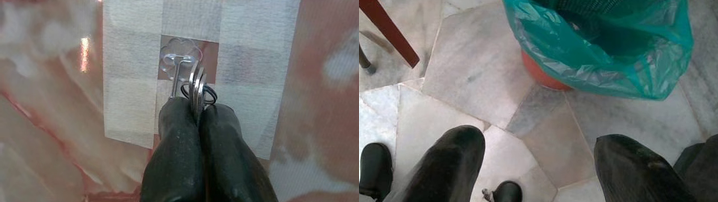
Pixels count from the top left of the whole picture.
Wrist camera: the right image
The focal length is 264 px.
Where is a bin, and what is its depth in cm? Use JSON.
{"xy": [603, 29], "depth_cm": 58.4}
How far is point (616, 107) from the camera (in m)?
0.67
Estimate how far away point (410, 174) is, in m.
0.07
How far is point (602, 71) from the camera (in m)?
0.39
